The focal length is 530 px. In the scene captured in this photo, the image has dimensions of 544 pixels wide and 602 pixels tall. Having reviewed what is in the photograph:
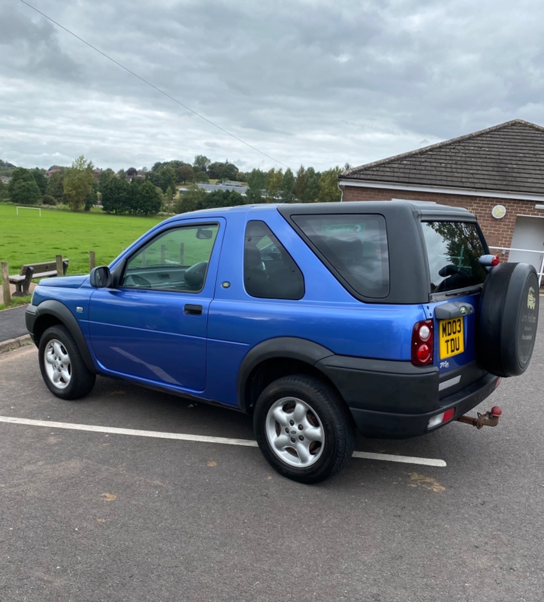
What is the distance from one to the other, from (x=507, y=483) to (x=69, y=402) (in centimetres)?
383

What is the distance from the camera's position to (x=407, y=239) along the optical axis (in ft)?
10.3

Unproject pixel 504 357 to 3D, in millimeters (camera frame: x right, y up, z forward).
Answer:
(1511, -369, 3420)

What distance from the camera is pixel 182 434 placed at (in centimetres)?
433

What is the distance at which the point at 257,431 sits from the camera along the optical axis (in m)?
3.69

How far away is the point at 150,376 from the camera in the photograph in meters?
4.35

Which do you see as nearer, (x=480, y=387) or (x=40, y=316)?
(x=480, y=387)

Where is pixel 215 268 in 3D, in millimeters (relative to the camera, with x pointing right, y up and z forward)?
(-417, 239, 3893)

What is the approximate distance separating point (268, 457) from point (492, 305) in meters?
1.83

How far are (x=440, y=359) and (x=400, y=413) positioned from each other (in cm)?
40

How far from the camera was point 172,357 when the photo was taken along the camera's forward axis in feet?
13.4

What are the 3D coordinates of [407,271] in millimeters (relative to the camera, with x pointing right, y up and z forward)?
(797, 174, 3102)

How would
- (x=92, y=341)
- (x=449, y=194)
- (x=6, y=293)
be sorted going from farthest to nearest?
(x=449, y=194) → (x=6, y=293) → (x=92, y=341)

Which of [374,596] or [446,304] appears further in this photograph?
[446,304]

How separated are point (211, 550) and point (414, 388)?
1.45 metres

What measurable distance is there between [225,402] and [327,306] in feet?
3.82

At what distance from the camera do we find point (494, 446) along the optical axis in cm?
429

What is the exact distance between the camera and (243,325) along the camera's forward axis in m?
3.62

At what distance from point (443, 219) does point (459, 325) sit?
28.5 inches

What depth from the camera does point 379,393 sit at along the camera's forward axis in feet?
10.3

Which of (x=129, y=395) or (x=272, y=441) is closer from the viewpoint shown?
(x=272, y=441)

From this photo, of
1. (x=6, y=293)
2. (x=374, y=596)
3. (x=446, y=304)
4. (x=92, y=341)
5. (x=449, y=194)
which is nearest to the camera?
(x=374, y=596)

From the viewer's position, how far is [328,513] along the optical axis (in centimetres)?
324
